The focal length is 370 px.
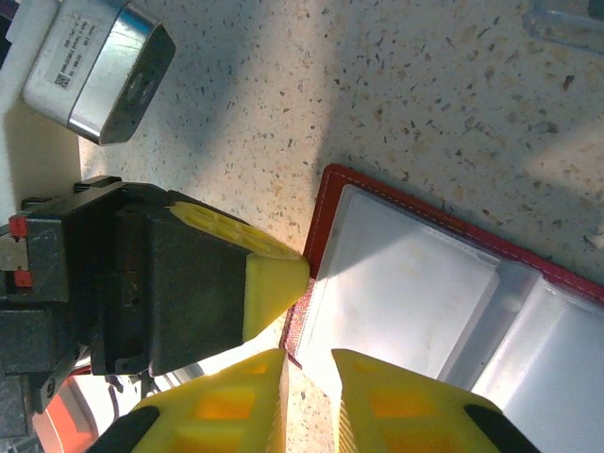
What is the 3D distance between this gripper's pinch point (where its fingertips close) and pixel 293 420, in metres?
0.137

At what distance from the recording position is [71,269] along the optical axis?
0.100 meters

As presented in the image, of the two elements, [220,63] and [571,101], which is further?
[220,63]

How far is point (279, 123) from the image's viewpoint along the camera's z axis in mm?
170

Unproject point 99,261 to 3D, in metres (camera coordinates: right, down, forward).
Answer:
(-0.067, 0.010, 0.121)

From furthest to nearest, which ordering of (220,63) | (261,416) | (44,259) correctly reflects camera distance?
(220,63)
(44,259)
(261,416)

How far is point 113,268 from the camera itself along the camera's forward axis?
125 millimetres

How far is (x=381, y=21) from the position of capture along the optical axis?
12.7cm

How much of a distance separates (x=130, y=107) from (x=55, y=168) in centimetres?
4.4

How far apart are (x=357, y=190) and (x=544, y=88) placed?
6.4 cm

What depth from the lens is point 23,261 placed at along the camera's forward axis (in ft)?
0.317

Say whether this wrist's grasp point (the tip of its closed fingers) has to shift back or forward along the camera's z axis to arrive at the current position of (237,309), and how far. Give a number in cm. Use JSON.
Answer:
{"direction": "forward", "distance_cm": 3.9}

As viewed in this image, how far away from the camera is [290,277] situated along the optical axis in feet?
0.486

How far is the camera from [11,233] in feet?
0.312

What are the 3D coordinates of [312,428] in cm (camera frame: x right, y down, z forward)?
(0.5, 10.7, 19.9)

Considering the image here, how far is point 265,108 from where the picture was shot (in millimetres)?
174

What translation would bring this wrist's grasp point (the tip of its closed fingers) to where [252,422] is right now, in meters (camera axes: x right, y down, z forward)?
(-0.010, -0.004, -0.034)

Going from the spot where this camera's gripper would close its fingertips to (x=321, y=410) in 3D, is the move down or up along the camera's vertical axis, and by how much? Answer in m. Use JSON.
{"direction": "down", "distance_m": 0.059}

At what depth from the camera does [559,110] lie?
0.098 meters

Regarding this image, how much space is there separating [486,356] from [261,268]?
7.9 centimetres

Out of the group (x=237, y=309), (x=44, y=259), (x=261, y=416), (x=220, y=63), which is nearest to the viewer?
(x=261, y=416)

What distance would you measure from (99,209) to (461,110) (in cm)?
12.0

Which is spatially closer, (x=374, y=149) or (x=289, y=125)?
(x=374, y=149)

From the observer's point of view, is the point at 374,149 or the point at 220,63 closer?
the point at 374,149

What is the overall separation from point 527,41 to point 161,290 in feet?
0.434

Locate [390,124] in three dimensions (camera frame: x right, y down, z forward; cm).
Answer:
(3.1, -3.8, 13.2)

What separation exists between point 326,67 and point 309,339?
11.9 cm
